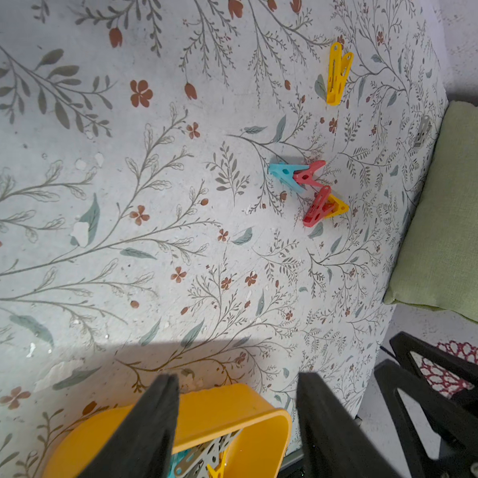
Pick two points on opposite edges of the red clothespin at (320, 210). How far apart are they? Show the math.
Actual size ~ 4.9 cm
Opposite edges: (311, 226), (331, 192)
Size in the image = sqrt((331 - 311)**2 + (226 - 192)**2) = 39 px
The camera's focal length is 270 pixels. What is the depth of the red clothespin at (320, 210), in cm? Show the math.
Depth = focal length * actual size / size in the image = 270 * 4.9 / 39 = 33.9 cm
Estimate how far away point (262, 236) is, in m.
0.30
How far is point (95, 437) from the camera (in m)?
0.19
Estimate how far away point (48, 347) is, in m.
0.18
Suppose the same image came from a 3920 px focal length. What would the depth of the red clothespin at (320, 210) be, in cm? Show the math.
Depth = focal length * actual size / size in the image = 3920 * 4.9 / 39 = 492.5 cm
